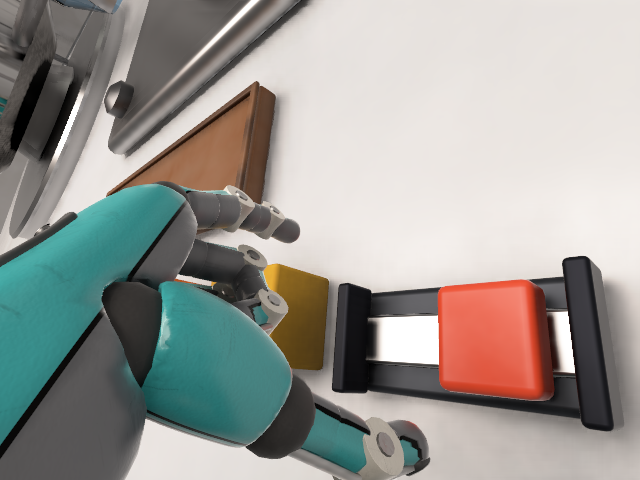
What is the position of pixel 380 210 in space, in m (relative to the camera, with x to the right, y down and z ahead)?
(0.036, -0.017, 0.226)

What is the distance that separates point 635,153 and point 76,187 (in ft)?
3.583

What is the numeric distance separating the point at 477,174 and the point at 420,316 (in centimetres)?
7.5

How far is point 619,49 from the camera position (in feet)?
0.520

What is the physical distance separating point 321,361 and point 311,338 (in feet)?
0.050

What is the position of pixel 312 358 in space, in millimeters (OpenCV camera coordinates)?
(-4, 67, 217)

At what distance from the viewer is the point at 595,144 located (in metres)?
0.155

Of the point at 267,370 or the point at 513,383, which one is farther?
the point at 513,383

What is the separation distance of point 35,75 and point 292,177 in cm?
116.3

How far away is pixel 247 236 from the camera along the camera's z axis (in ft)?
1.059

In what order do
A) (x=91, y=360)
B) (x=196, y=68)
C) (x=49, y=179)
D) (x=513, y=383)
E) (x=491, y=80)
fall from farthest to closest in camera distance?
(x=49, y=179) → (x=196, y=68) → (x=491, y=80) → (x=513, y=383) → (x=91, y=360)

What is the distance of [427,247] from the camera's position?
19.7 cm

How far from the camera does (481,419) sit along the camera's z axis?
0.513 feet

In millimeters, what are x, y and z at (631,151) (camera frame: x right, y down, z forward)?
(118, -34, 146)

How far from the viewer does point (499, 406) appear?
0.147 meters

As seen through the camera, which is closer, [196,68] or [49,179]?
[196,68]

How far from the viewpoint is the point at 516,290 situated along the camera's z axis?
13.2 cm

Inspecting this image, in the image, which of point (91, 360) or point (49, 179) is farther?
point (49, 179)

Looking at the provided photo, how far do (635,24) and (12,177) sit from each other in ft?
16.901

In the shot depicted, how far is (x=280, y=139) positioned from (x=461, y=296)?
0.230 metres

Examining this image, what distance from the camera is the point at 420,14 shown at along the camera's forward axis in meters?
0.249

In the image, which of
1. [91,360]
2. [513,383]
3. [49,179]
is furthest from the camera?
[49,179]

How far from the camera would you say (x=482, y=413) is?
6.17 inches
